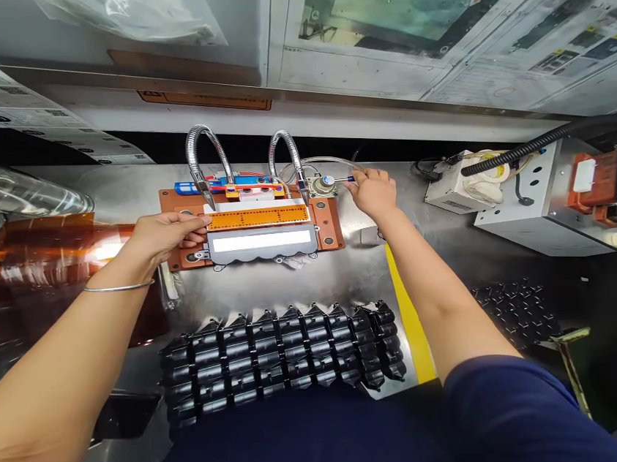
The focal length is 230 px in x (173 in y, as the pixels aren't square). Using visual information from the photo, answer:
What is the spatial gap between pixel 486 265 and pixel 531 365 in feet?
1.87

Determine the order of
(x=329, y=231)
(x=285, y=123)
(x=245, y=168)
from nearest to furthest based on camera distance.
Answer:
1. (x=285, y=123)
2. (x=329, y=231)
3. (x=245, y=168)

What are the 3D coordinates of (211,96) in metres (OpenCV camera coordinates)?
(-0.117, -0.216, 0.289)

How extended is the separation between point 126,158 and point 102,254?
273 mm

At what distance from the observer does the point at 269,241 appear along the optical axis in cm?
38.2

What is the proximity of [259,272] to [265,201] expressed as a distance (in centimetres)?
23.5

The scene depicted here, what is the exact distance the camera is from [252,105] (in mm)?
318

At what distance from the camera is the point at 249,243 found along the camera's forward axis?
377mm

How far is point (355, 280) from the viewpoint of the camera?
1.734 ft

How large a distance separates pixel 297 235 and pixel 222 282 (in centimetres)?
22.3

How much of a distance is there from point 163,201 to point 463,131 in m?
0.67

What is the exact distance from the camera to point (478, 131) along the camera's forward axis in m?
0.51

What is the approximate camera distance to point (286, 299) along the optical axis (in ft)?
1.69

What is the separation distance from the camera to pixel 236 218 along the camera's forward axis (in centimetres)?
38.9

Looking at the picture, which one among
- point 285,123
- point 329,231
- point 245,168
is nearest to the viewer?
point 285,123

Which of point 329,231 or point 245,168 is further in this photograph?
point 245,168

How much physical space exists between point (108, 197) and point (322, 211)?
1.329 ft

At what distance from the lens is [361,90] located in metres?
0.28

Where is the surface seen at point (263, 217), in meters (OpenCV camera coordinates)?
(-0.075, -0.030, 0.397)

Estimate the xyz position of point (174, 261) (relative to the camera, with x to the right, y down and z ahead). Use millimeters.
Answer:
(-241, 73, 440)

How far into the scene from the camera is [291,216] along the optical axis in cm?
40.8
